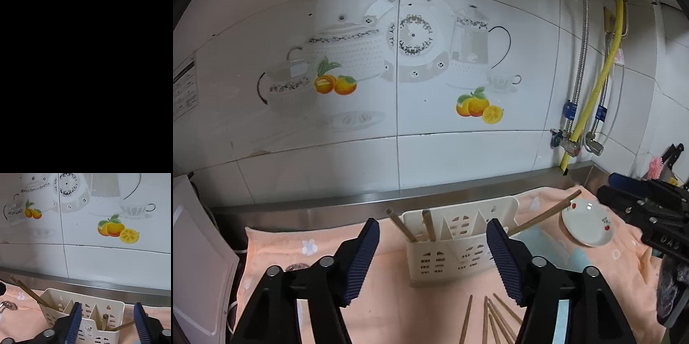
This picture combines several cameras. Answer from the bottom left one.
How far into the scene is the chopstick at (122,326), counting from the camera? 23.0 centimeters
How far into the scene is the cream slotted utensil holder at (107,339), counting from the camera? 27.9 centimeters
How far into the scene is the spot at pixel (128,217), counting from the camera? 30.6 centimeters
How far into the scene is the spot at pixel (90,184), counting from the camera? 30.1 centimeters
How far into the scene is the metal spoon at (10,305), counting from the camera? 46.3 centimeters
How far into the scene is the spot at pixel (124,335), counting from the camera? 35.5 centimeters
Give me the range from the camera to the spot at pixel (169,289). 34.2 centimeters
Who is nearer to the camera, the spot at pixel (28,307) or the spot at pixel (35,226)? The spot at pixel (35,226)
